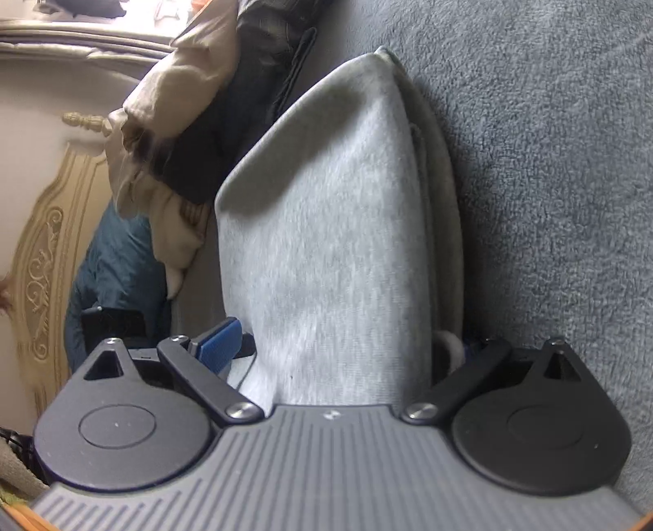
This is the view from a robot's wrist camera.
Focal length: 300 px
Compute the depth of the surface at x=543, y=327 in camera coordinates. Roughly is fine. 0.11 metres
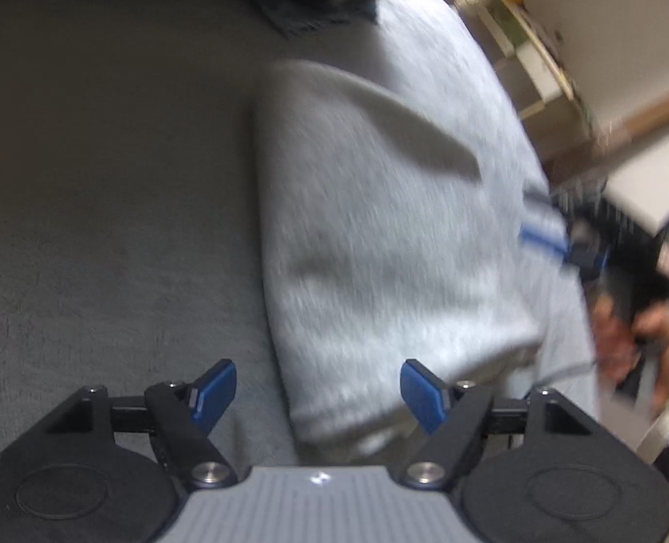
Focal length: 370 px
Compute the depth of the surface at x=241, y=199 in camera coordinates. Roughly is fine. 0.20 metres
